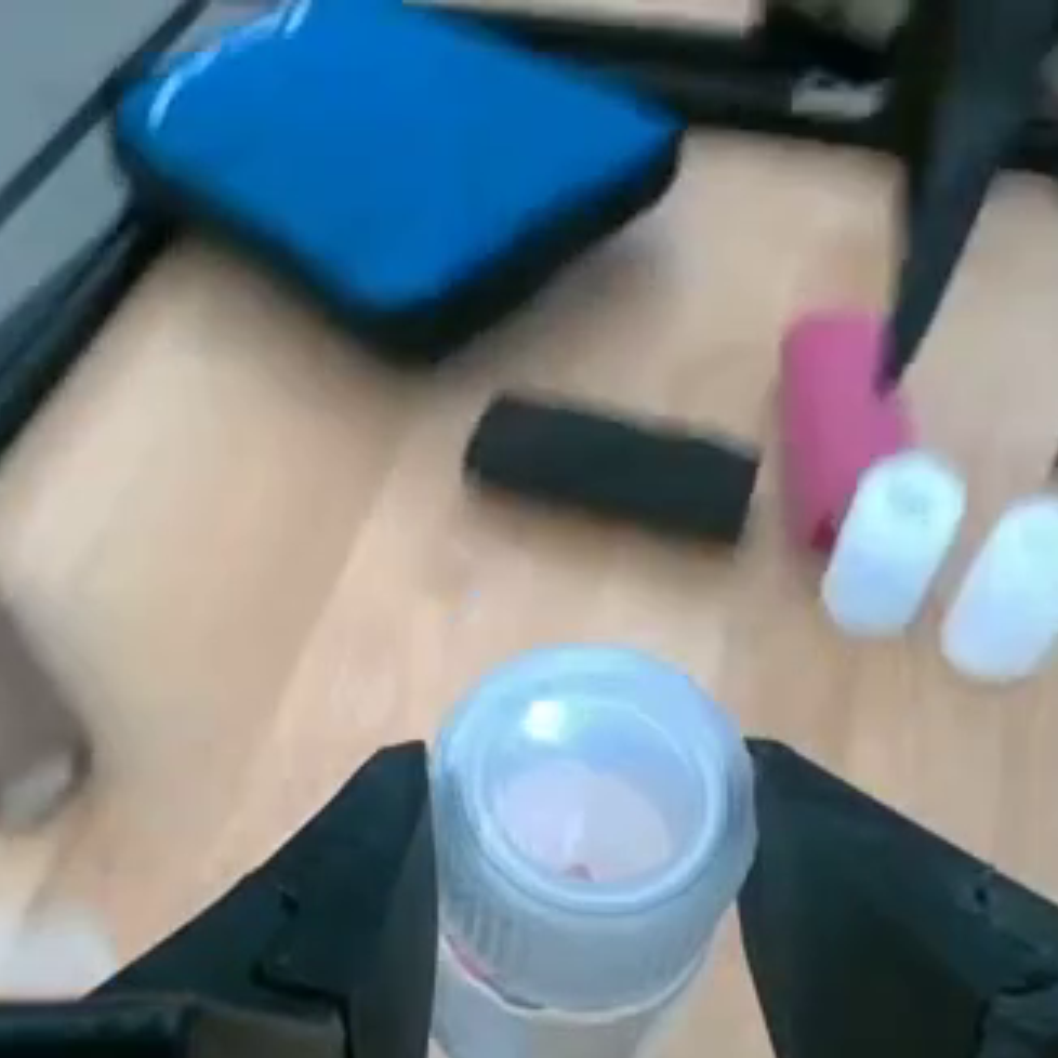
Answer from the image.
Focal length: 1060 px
[request] Is the white-capped vial closer to the camera than the pink roll? Answer closer if so, farther if not. Answer in JSON.
[reply] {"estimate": "closer"}
[request] Would the black block located at (615, 465) be too wide for fingers opened to 3 in? Answer in JSON.
[reply] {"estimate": false}
[request] Compared to the pink roll, is the black block located at (615, 465) more to the left or to the right in this photo? Answer in JSON.
[reply] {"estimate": "left"}
